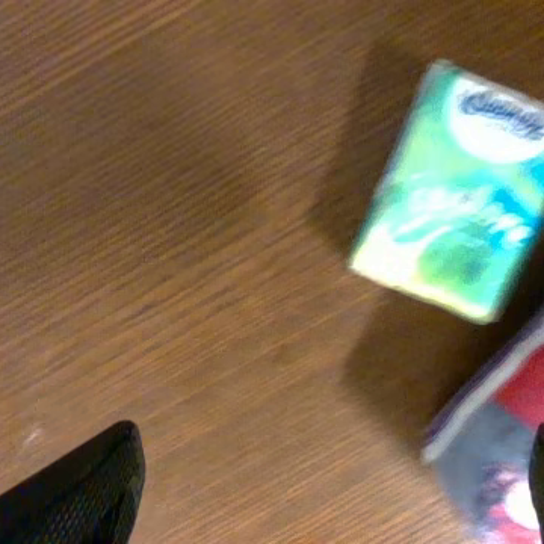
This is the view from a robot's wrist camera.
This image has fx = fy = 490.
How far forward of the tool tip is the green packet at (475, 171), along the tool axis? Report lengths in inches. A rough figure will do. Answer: 3
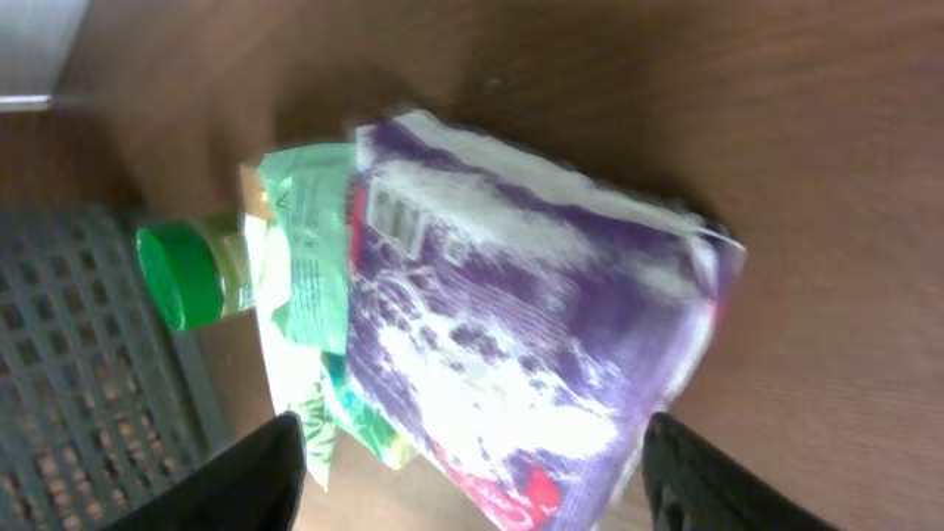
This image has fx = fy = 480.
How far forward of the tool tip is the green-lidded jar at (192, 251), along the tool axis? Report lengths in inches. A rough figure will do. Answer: 7
